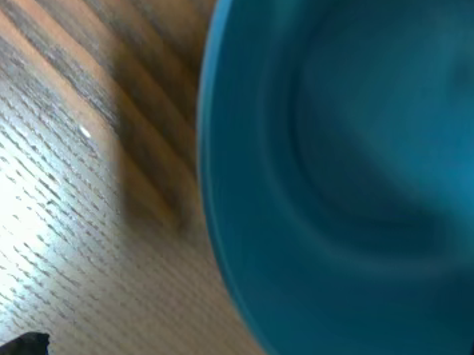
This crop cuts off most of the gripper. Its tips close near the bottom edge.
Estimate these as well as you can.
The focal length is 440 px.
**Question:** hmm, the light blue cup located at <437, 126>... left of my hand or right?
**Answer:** Right!

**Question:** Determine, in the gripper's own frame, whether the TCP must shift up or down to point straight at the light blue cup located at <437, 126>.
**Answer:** You'd move up.

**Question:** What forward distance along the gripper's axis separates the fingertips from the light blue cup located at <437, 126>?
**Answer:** 8.8 cm more.

